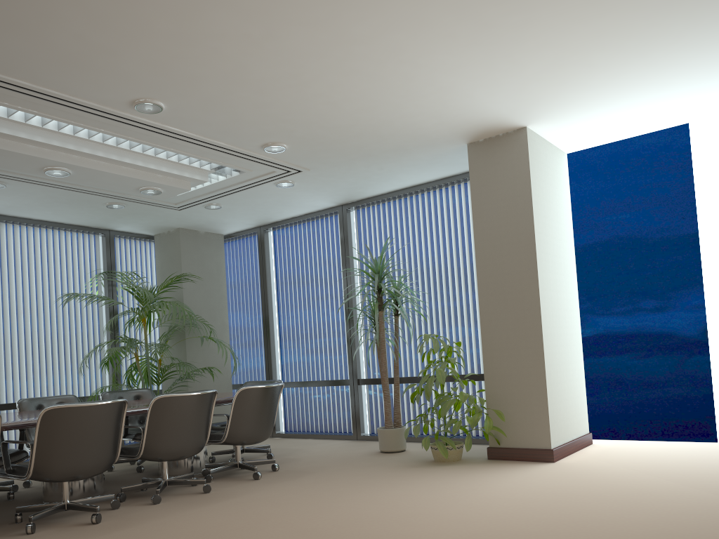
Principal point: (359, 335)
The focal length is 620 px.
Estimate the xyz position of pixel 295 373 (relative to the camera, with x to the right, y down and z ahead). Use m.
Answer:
(-0.90, 0.54, 8.74)

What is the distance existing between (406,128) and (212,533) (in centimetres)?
371

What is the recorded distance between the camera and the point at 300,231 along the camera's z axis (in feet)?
28.4

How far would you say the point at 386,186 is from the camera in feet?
23.9

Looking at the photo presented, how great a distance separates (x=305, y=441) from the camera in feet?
26.6

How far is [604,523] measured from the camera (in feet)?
11.6

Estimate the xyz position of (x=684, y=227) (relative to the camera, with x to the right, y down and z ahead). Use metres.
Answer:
(15.22, -5.08, 29.02)

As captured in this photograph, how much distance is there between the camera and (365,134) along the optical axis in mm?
5566

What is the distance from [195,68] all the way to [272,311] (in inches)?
196

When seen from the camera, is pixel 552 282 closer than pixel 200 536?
No

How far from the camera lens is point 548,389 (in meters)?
5.57

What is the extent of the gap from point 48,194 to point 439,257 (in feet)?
14.5

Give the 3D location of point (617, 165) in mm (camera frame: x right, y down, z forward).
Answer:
(12538, -8267, 30085)

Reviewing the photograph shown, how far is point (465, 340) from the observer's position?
23.4 ft

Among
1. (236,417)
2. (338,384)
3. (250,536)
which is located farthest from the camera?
(338,384)

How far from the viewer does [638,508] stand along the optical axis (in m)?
3.81

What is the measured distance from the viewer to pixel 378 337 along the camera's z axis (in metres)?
6.59

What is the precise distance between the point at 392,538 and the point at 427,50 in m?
3.11

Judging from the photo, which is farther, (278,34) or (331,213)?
(331,213)

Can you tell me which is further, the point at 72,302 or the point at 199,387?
the point at 199,387

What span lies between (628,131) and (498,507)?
3.98 metres

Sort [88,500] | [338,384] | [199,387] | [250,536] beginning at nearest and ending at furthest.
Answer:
[250,536], [88,500], [338,384], [199,387]

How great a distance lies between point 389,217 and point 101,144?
3538 millimetres
